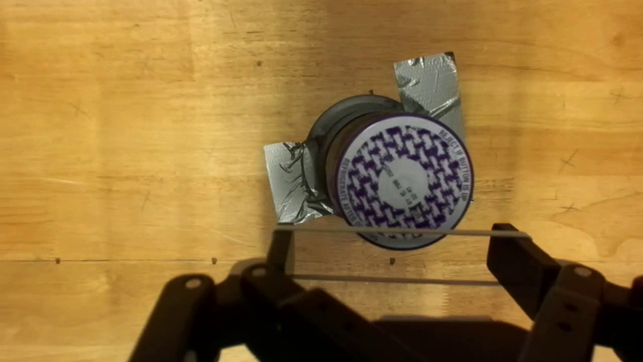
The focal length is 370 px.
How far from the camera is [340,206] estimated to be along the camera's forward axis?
172 millimetres

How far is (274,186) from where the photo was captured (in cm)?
30.7

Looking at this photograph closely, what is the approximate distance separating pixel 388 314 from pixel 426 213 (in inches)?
7.24

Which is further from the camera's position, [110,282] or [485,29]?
[110,282]

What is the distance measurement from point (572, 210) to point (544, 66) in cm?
12.1

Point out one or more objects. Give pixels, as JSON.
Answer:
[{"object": "thin tan rubber band", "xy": [322, 229]}]

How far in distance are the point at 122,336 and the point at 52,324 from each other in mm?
61

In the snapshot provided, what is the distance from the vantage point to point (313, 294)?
9.6 centimetres

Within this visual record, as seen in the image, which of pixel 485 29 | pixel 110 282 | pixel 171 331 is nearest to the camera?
pixel 171 331

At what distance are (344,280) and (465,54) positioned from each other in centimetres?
21.0

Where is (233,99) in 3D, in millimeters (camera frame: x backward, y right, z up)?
(-298, -72, 68)

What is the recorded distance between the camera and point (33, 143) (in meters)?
0.304

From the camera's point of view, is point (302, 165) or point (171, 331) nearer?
point (171, 331)

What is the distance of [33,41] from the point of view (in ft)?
0.959

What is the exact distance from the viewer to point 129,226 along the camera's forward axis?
0.313 meters

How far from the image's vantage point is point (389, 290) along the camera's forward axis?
322 mm

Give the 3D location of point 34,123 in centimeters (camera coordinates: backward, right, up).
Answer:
(-30.1, -23.5, 4.9)

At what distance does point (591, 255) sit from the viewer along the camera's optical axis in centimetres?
31.5
